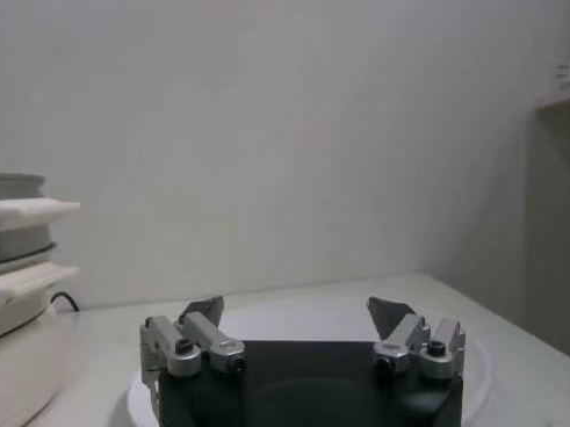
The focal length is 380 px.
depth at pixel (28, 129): 64.6 centimetres
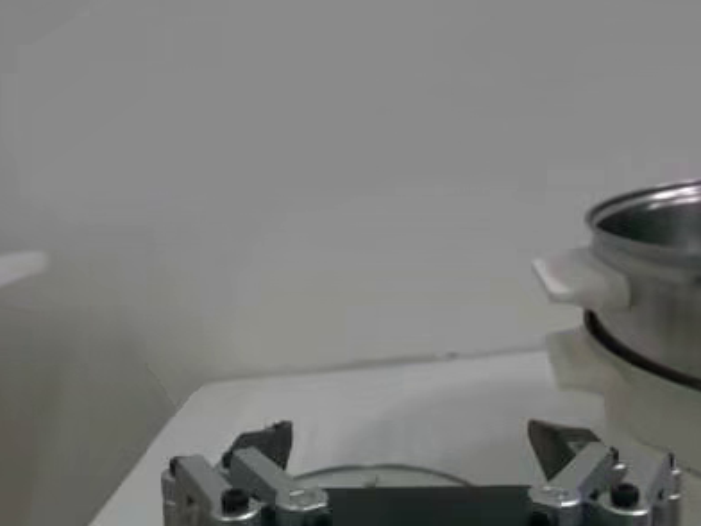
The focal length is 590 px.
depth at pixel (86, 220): 74.9 centimetres
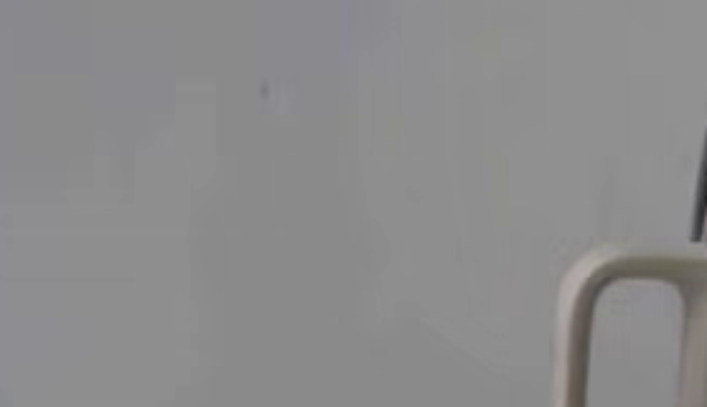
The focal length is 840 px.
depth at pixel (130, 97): 57.3 centimetres
